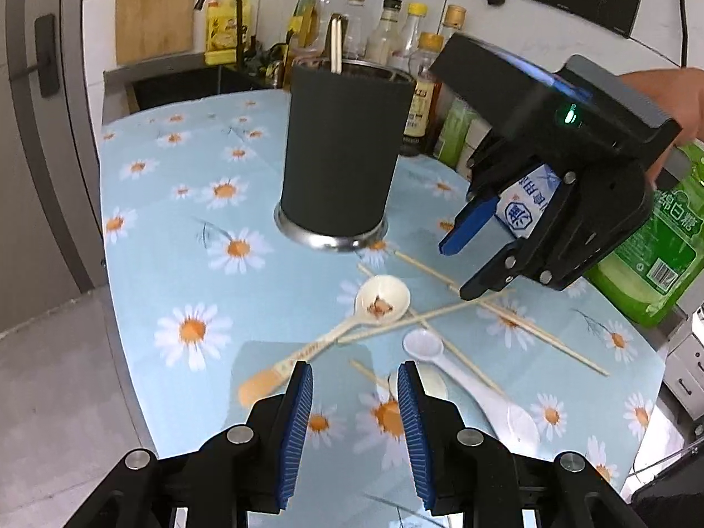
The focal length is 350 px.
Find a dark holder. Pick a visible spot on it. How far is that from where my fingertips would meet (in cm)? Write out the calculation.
Where the fingertips would meet: at (357, 376), depth: about 13.1 cm
Dark holder: at (342, 159), depth: about 26.6 cm
Forward = object depth - fingertip depth = 26.6 - 13.1 = 13.5 cm
Right of the fingertips: about -1.2 cm
Down from the fingertips: about -13.8 cm
Distance = sqrt(forward^2 + right^2 + down^2) = sqrt(13.5^2 + (-1.2)^2 + (-13.8)^2) = 19.3 cm
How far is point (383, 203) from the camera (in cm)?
33.5
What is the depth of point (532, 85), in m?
0.097
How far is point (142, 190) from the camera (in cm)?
35.2
